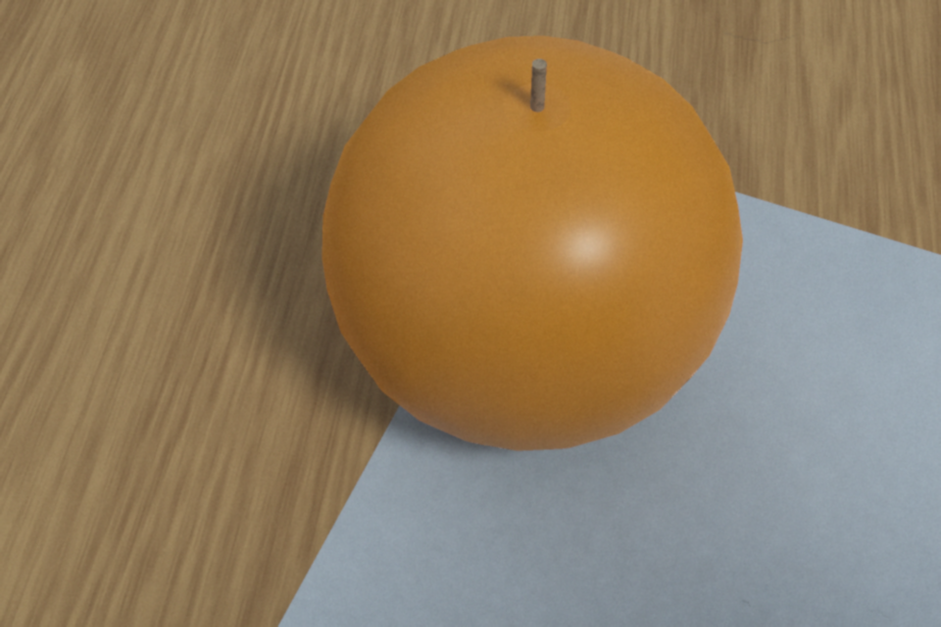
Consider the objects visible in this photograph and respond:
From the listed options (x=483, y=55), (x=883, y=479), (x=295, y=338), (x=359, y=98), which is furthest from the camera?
(x=359, y=98)

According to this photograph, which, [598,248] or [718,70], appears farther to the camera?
[718,70]

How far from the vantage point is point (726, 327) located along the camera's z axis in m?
0.291

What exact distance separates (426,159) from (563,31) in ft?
0.457

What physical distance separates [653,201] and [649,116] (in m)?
0.018

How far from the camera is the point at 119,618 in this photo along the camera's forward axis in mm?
251

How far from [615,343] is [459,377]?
0.092 feet

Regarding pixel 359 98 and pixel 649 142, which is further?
pixel 359 98

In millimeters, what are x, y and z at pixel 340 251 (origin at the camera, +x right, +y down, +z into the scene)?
(-24, -11, 236)

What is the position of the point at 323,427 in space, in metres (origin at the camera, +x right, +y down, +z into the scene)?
(-0.032, 0.025, 0.277)

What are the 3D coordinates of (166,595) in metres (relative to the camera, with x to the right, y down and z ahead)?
(-0.060, 0.056, 0.254)

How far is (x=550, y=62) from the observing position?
0.235 meters

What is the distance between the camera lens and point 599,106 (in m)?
0.228

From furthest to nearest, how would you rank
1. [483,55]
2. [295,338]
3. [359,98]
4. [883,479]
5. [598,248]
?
1. [359,98]
2. [295,338]
3. [883,479]
4. [483,55]
5. [598,248]

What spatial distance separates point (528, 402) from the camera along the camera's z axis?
228 millimetres

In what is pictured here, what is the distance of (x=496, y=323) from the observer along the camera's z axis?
0.721ft

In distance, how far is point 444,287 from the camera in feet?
0.723

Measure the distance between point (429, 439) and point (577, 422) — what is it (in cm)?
5.0

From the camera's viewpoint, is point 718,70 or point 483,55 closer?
point 483,55

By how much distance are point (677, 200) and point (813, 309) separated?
83 mm

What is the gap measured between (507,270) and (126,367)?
11.0 centimetres

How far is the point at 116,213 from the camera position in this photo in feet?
1.027

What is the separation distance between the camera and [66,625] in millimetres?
251
